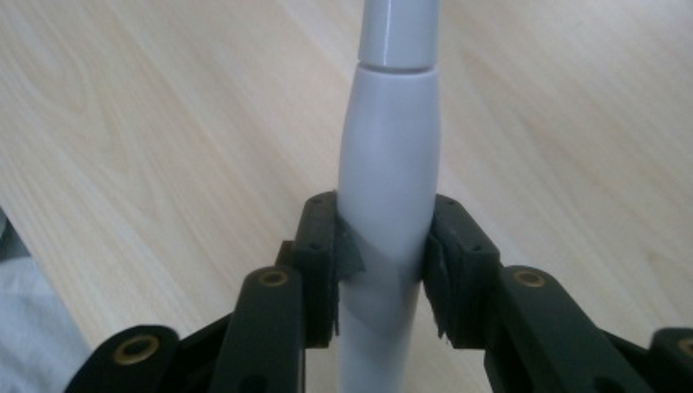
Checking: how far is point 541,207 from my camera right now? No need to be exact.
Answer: 189 millimeters.
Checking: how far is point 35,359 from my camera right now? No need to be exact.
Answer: 188 millimeters.
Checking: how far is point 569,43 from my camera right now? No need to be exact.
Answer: 201 millimeters.
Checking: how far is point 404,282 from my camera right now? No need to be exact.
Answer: 92 millimeters.
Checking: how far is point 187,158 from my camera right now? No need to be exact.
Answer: 194 millimeters.
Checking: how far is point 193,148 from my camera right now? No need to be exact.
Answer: 195 millimeters.
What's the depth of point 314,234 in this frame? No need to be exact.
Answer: It's roughly 79 millimeters from the lens.
